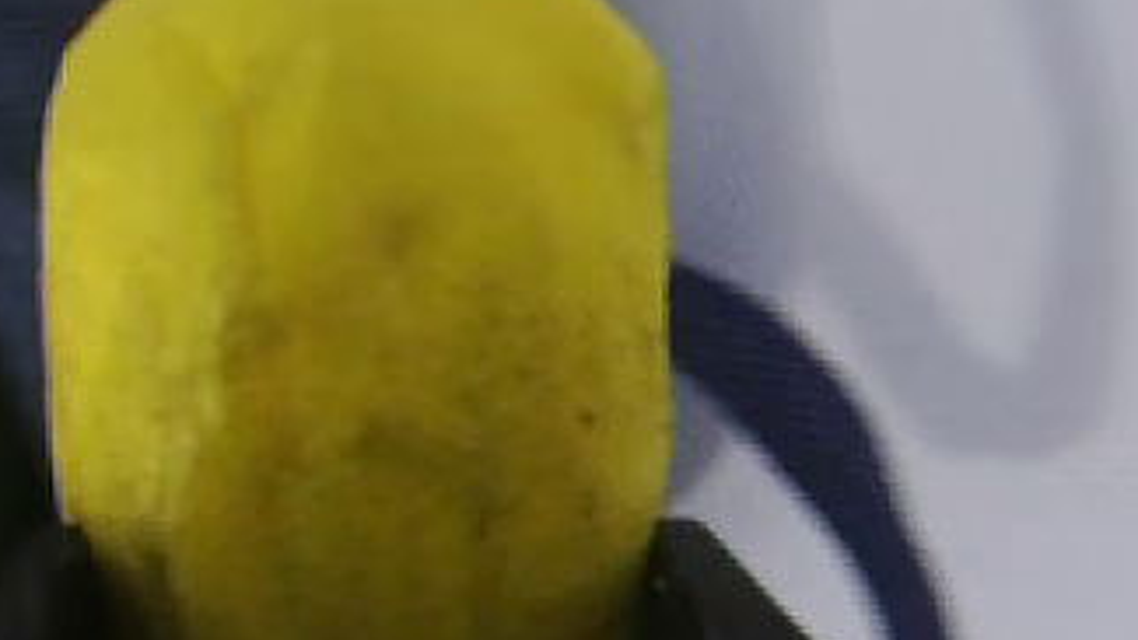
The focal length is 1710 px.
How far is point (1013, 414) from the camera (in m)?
0.310
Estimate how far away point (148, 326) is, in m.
0.108
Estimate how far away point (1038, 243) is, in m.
0.305
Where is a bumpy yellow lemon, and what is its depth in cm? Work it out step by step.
Location: (355, 190)
Edge pixels: (49, 383), (666, 375)
Size in the image = sqrt((666 - 49)^2 + (383 - 375)^2) = 617 px
Actual size ≈ 4.1 cm
Depth = focal length * actual size / size in the image = 1710 * 4.1 / 617 = 11.4 cm
